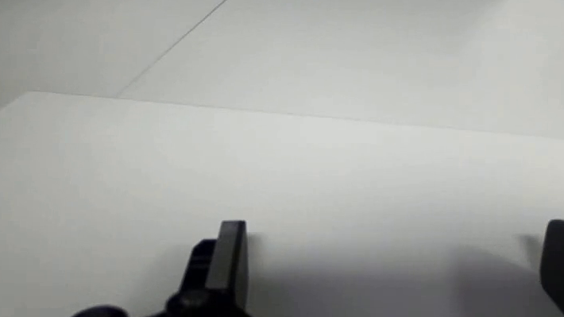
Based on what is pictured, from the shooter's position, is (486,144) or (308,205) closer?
(308,205)

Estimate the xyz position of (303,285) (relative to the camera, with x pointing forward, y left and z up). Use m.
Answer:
(0.172, -0.007, -0.041)

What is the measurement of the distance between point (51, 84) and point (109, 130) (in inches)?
6.97

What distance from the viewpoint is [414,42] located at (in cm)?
51.3

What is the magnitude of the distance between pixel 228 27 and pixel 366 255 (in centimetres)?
40.1

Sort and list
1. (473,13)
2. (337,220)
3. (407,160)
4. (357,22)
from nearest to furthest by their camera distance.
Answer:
(337,220)
(407,160)
(357,22)
(473,13)

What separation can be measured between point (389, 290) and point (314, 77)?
280 millimetres

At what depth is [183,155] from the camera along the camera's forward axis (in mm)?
237

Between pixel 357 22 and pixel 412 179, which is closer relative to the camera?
pixel 412 179

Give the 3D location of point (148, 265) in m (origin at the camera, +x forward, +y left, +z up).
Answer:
(0.181, 0.045, -0.036)

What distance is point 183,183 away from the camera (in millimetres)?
220

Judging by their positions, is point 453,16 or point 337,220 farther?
point 453,16

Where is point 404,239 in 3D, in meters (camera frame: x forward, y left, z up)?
(0.189, -0.043, -0.028)

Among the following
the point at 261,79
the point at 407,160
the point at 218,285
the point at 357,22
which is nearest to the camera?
the point at 218,285

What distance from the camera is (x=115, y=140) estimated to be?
249mm

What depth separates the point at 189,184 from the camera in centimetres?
21.9

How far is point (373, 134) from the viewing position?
0.245 meters

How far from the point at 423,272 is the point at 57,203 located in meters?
0.138

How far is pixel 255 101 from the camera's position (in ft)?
1.261

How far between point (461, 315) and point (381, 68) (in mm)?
315

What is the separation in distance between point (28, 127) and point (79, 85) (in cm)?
15.1

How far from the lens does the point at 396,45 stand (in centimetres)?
50.2

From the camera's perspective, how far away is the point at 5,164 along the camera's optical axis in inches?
9.24
